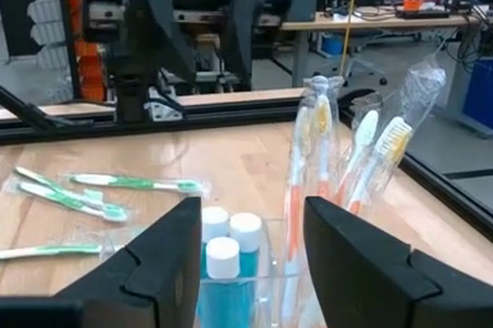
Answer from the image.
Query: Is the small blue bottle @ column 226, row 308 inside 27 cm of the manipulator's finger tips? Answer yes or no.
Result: Yes.
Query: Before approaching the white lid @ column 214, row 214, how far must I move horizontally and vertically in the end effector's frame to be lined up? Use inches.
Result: left by 0.4, down by 4.2
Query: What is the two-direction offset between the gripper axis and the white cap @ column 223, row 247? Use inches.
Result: left by 0.2, down by 4.3
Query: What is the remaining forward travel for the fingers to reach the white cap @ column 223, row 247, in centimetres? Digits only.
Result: 14.1
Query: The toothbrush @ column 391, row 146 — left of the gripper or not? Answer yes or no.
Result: No.
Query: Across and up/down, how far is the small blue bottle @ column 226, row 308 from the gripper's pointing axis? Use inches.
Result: left by 0.1, down by 6.1
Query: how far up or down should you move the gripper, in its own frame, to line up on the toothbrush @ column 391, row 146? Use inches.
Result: down by 1.9
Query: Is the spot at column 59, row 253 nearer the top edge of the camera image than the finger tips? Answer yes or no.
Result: No.
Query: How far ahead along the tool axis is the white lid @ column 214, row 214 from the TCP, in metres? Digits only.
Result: 0.179
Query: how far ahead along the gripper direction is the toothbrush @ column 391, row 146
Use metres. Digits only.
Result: 0.174
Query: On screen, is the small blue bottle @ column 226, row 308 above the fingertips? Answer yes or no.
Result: No.
